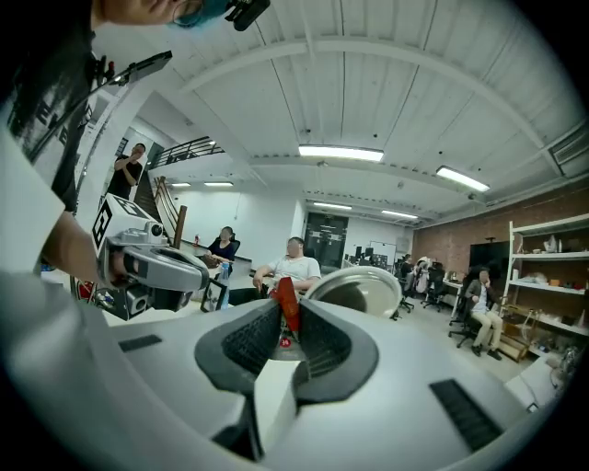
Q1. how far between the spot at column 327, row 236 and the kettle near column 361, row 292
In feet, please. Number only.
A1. 16.8

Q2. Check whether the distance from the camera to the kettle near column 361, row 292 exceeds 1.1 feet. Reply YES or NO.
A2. NO

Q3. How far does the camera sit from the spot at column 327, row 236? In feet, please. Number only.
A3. 16.8

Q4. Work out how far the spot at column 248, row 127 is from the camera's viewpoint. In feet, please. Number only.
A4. 6.6

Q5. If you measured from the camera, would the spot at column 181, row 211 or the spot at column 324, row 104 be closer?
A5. spot at column 324, row 104

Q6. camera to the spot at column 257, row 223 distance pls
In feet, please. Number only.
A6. 13.7

